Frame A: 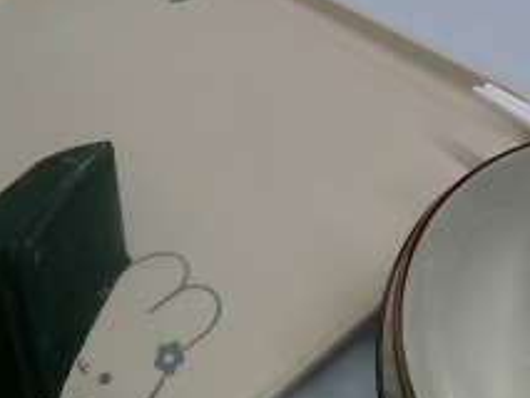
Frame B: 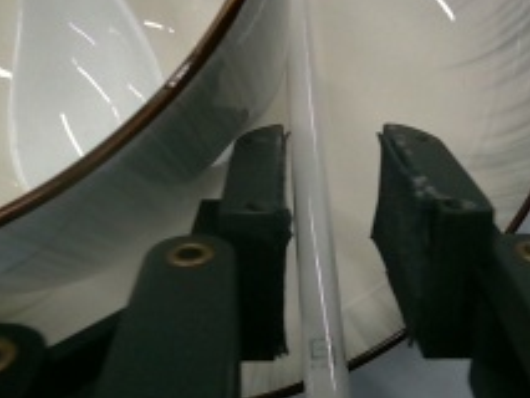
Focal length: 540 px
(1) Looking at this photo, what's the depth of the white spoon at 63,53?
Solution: approximately 5.2 inches
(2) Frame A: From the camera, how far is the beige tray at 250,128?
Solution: approximately 10.6 inches
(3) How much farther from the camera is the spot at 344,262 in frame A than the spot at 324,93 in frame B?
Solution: 2.2 inches
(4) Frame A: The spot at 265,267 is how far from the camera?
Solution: approximately 8.3 inches
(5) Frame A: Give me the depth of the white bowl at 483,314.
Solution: approximately 5.6 inches
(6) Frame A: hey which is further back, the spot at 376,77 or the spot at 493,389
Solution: the spot at 376,77
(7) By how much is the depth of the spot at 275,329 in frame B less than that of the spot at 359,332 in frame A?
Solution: 4.3 inches
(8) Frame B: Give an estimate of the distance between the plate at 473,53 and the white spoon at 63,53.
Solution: approximately 4.0 inches
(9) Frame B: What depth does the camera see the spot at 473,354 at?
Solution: approximately 3.1 inches
